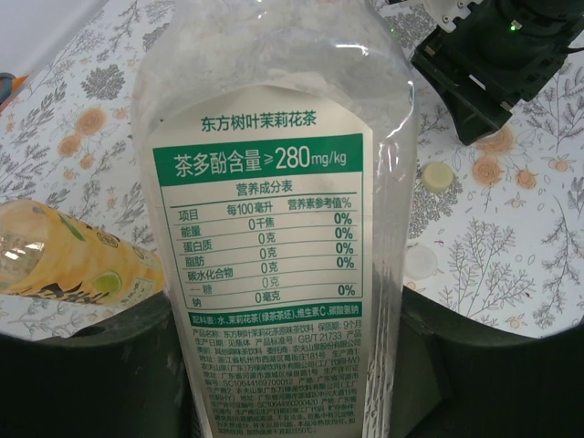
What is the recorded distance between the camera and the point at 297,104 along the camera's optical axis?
0.217 ft

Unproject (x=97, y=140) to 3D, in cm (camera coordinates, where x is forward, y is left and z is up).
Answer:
(45.0, 24.3, 10.1)

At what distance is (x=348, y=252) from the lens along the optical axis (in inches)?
2.91

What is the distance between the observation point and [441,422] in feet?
0.222

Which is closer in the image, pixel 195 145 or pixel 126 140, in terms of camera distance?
pixel 195 145

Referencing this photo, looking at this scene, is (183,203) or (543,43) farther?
(543,43)

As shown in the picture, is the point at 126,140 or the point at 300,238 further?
the point at 126,140

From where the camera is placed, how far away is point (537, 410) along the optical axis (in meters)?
0.045

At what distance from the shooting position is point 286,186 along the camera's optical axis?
0.070 meters

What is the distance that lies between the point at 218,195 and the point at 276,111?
0.063ft

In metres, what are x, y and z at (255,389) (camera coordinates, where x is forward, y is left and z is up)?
(0.083, 0.008, -0.040)

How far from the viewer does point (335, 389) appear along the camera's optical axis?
84mm

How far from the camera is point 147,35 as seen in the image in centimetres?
49.2

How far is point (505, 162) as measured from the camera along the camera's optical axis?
37.2 centimetres

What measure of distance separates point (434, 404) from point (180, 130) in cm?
7.0

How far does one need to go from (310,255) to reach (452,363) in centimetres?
3.3

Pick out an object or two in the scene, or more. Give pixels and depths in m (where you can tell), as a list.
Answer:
- slim clear bottle [274,137]
- amber-yellow bottle [55,260]: 0.227 m

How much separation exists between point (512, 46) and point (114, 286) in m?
0.362
